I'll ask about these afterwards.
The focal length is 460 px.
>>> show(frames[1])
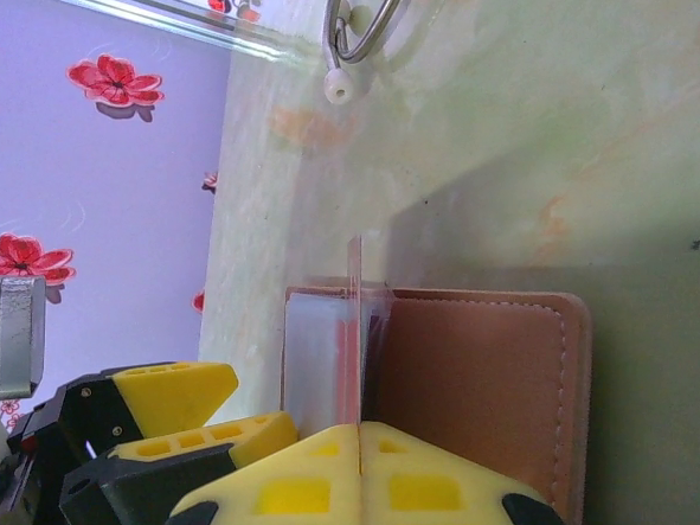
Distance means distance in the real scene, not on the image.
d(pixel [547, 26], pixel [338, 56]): 0.11 m
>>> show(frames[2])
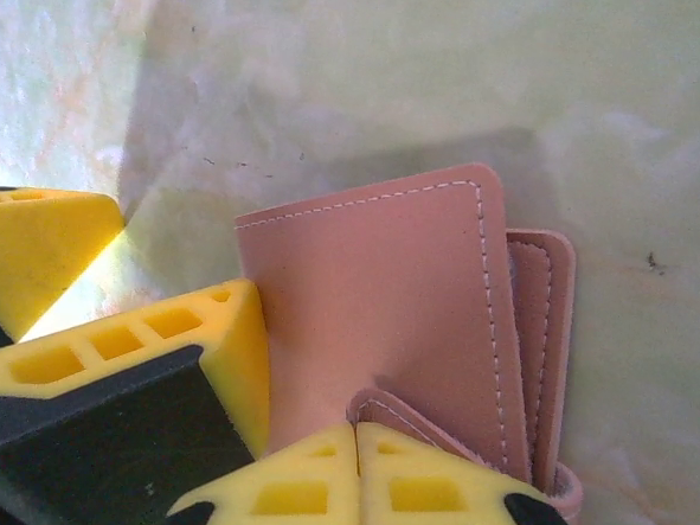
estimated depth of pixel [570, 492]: 0.08 m
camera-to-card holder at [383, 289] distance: 0.09 m
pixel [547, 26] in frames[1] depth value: 0.10 m
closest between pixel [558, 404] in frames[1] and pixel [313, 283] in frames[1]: pixel [558, 404] in frames[1]
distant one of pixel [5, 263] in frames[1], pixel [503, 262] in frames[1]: pixel [5, 263] in frames[1]
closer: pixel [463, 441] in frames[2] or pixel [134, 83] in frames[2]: pixel [463, 441] in frames[2]
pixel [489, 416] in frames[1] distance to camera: 0.09 m
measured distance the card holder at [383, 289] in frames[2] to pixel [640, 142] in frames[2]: 0.05 m
